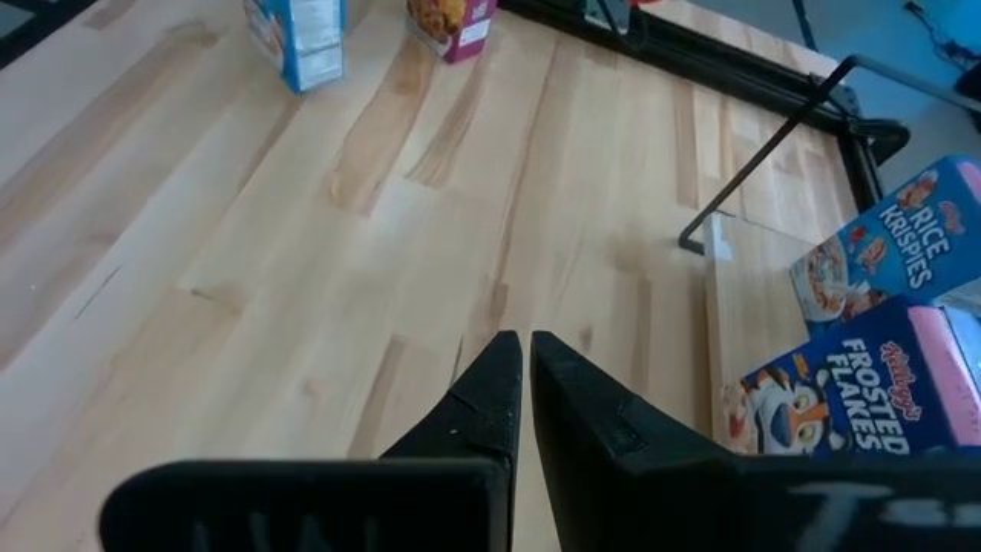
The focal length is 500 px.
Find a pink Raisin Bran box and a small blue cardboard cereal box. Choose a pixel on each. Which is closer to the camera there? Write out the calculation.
Pink Raisin Bran box: at (457, 37), depth ≈ 44.6 cm
Small blue cardboard cereal box: at (298, 25), depth ≈ 35.5 cm
Comparison: 35.5 < 44.6
Closer: small blue cardboard cereal box
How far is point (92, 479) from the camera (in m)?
0.24
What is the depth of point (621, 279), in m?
0.38
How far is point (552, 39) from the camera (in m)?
0.54
